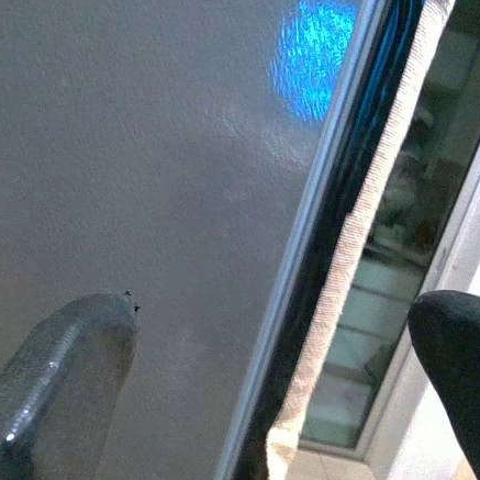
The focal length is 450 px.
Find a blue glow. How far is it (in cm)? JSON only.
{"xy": [311, 54], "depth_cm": 22.9}
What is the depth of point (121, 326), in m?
0.087
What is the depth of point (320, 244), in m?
0.259
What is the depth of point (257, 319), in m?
0.263
